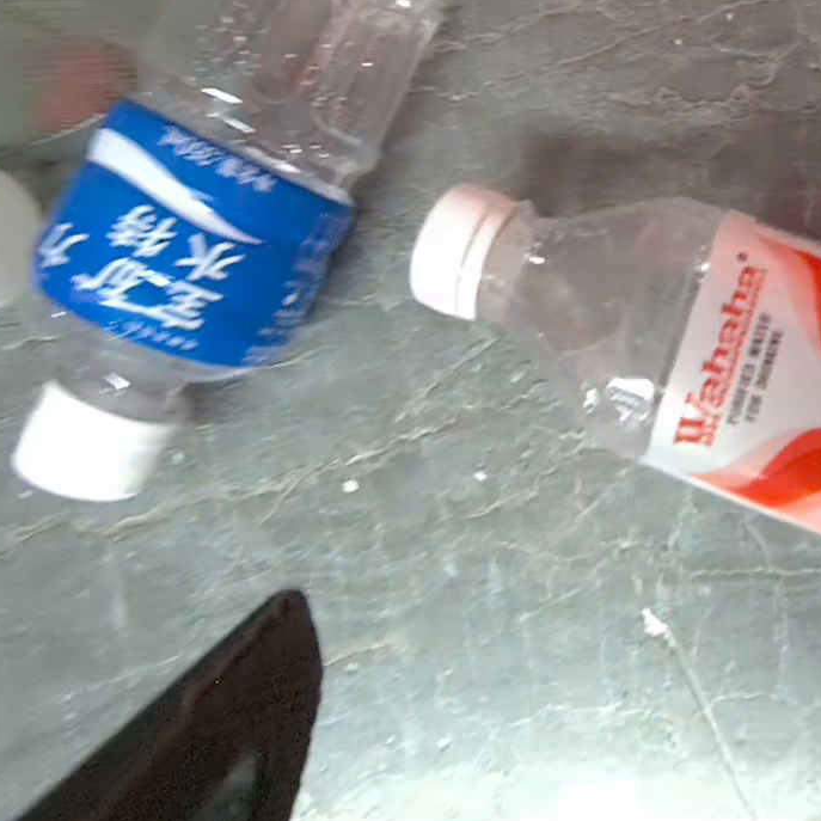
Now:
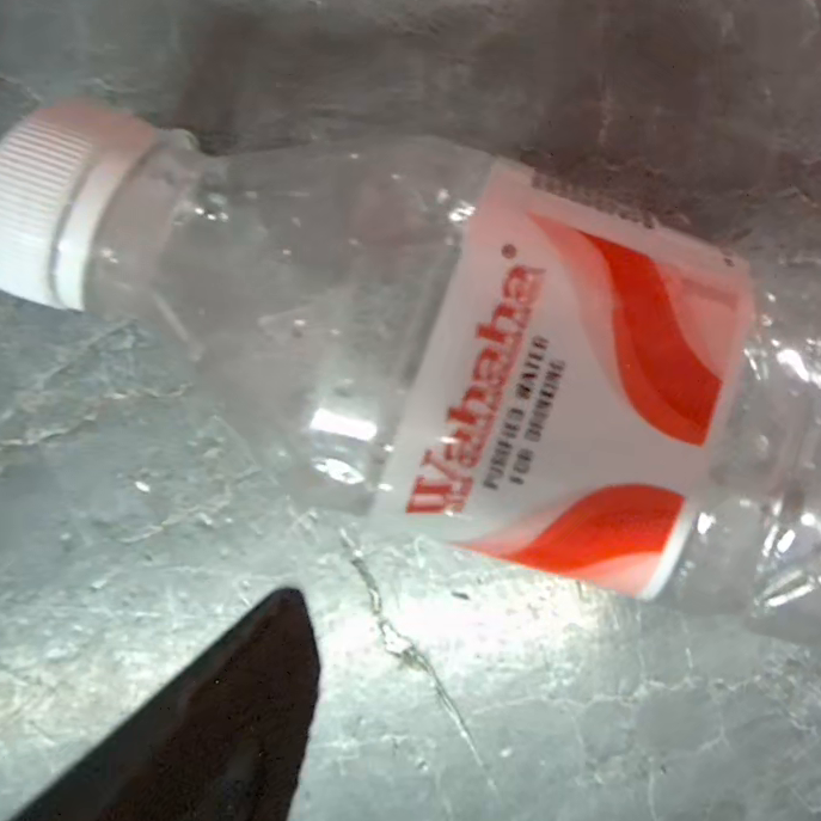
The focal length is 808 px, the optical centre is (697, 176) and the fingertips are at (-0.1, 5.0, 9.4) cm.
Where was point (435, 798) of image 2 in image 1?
[680, 777]
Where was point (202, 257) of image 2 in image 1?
[541, 279]
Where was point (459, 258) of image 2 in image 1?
[708, 263]
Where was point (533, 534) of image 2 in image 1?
[761, 466]
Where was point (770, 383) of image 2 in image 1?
out of view
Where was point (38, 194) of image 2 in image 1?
[451, 241]
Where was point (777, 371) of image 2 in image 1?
out of view
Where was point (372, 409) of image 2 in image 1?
[652, 366]
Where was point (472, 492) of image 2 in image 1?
[719, 427]
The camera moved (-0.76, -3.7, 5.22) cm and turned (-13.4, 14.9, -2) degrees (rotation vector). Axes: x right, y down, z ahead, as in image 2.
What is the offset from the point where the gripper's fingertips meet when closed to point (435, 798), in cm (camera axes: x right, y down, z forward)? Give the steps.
Match in image 1: (680, 777)
Lens distortion: small
Without the rotation = (680, 777) rotated by (13.4, -14.9, 2) degrees = (463, 535)
Disparity in y = 535 - 798 = -263 px
Pixels from centre = 535 - 176 = 359 px
Depth = (focal length * move down - pixels from centre * move ahead) / disparity = (808 * (-3.7) - 359 * 5.22) / (-263) = (-2989.6 - 1873.98) / (-263) = -4863.58 / (-263) = 18.5 cm
Right of the camera ≈ -6.0 cm
Down from the camera ≈ 13.4 cm
From the fingertips = (right, down, depth) - fingertips = (-6.0, 13.4, 18.5) - (-0.1, 5.0, 9.4) = (-5.9, 8.4, 9.1) cm
Would the fingertips close on that exact spot? no
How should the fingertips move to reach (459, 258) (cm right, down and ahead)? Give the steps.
Match in image 1: (708, 263)
Lens distortion: small
Without the rotation = (708, 263) rotated by (13.4, -14.9, 2) degrees = (493, 68)
Disparity in y = 68 - 258 = -190 px
Pixels from centre = 68 - 176 = -108 px
Depth = (focal length * move down - pixels from centre * move ahead) / disparity = (808 * (-3.7) - (-108) * 5.22) / (-190) = (-2989.6 - (-563.76)) / (-190) = -2425.84 / (-190) = 12.8 cm
Right of the camera = (x - centre x) * depth / focal length = (459 - 697) * 12.8 / 808 = -3.8 cm
Down from the camera = (y - centre y) * depth / focal length = (258 - 176) * 12.8 / 808 = 1.3 cm
From the fingertips = (right, down, depth) - fingertips = (-3.8, 1.3, 12.8) - (-0.1, 5.0, 9.4) = (-3.7, -3.7, 3.4) cm
Would the fingertips close on that exact spot? no
